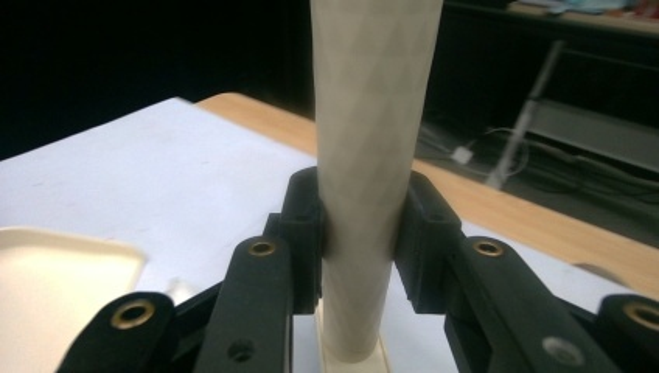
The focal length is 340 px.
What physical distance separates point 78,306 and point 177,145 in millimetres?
210

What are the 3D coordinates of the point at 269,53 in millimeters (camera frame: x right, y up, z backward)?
(-237, 532, -1352)

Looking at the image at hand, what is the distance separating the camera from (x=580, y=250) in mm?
316

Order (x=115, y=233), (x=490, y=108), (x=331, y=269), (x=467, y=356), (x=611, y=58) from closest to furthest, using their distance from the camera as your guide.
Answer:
1. (x=467, y=356)
2. (x=331, y=269)
3. (x=115, y=233)
4. (x=611, y=58)
5. (x=490, y=108)

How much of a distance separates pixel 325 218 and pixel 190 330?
0.135ft

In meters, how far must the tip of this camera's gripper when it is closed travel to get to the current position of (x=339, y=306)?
0.034

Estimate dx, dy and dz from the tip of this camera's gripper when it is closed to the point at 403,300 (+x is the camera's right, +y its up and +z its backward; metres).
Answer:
(0.045, -0.076, -0.132)

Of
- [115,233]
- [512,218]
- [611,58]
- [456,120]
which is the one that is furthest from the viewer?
[456,120]

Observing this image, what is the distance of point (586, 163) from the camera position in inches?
63.15

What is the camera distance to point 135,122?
429 millimetres

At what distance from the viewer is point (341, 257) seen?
0.094 meters

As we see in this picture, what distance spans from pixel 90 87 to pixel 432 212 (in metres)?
1.134

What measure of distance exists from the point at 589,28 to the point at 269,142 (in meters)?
0.828

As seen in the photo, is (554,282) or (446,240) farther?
(554,282)

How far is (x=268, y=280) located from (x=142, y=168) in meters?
0.345

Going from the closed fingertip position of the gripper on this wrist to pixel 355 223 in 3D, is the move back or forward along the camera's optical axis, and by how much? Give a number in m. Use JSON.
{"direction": "back", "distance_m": 0.027}

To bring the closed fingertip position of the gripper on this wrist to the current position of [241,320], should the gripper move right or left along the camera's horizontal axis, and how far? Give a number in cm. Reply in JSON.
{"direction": "left", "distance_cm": 2.3}

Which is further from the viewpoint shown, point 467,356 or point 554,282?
point 554,282

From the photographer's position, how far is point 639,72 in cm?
112.9

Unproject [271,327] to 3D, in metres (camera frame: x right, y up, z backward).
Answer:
(-0.009, -0.022, -0.052)

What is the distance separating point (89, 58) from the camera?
90.6cm

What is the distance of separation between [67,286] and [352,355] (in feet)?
0.713

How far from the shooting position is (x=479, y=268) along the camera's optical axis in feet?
0.215

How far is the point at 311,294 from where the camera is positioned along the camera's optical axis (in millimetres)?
81

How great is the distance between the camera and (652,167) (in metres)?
1.234

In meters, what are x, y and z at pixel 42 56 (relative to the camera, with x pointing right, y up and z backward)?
(-0.696, 0.315, -0.817)
